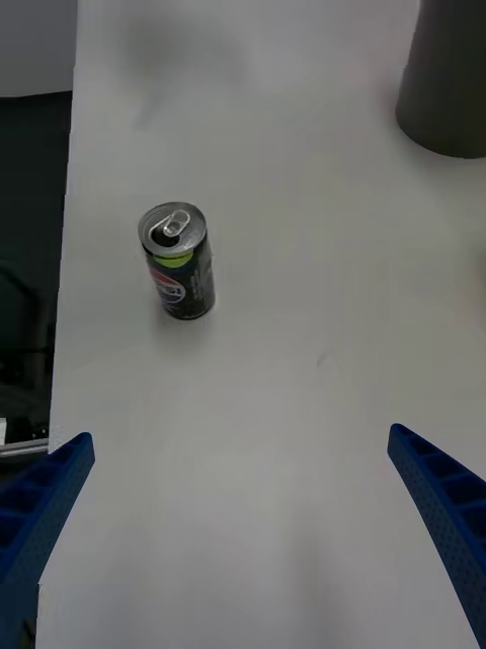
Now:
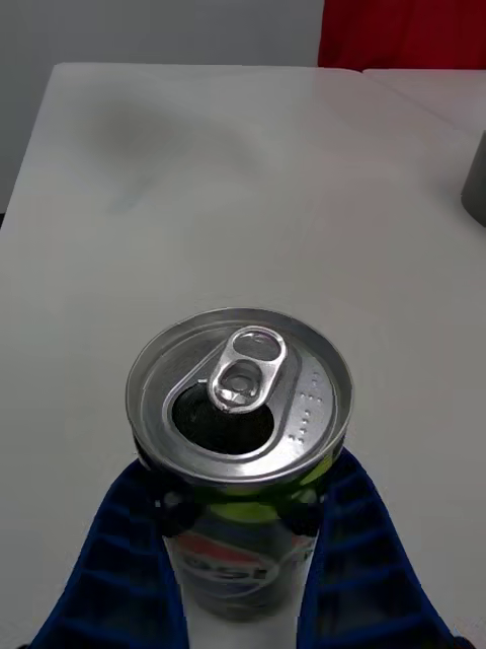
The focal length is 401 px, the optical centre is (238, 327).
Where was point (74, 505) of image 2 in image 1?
[124, 283]
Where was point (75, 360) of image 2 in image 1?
[120, 223]
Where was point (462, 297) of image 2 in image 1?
[353, 186]
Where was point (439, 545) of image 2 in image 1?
[279, 305]
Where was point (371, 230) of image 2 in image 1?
[311, 135]
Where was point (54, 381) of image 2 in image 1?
[111, 233]
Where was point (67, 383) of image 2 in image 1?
[117, 234]
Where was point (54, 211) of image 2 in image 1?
[100, 128]
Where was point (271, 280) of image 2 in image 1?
[232, 175]
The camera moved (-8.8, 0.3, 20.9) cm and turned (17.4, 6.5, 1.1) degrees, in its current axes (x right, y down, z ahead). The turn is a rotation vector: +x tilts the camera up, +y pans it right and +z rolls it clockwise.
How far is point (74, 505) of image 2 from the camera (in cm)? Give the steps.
Match in image 1: (124, 283)
Lens distortion: small
With the camera's turn undone = (124, 283) rotated by (-17.4, -6.5, -1.1) degrees = (71, 410)
Shift in y = 410 − 505 = -95 px
Pixels from centre = 410 − 327 = 83 px
Depth = (focal length × move down − pixels from centre × move ahead) / shift = (401 × 0.3 − 83 × 20.9) / (-95) = (120.3 − 1734.7) / (-95) = -1614.4 / (-95) = 17.0 cm
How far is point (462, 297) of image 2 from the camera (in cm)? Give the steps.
Match in image 1: (353, 186)
Lens distortion: small
With the camera's turn undone = (353, 186) rotated by (-17.4, -6.5, -1.1) degrees = (298, 313)
Shift in x = 298 − 462 = -164 px
Pixels from centre = 298 − 238 = 60 px
Depth = (focal length × move right − pixels from centre × move ahead) / shift = (401 × (-8.8) − 60 × 20.9) / (-164) = (-3528.8 − 1254) / (-164) = -4782.8 / (-164) = 29.2 cm
